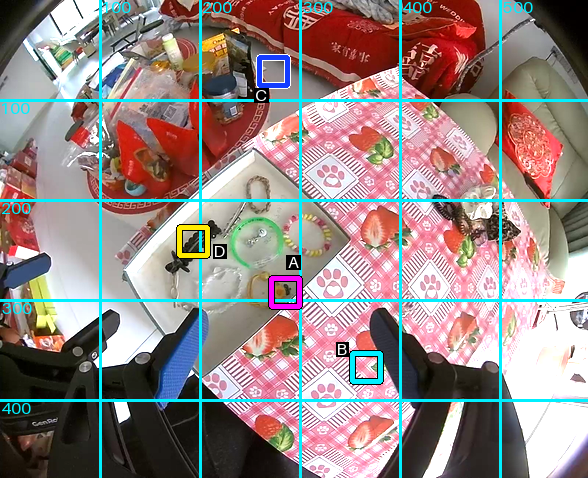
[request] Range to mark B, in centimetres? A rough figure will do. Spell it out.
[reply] Thirty centimetres.
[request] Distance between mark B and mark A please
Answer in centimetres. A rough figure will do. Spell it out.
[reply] Eighteen centimetres.
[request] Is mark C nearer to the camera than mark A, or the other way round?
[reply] Mark A.
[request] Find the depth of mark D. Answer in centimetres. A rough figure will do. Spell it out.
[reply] Thirty-three centimetres.
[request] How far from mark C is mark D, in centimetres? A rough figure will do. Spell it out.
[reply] One hundred thirty-six centimetres.
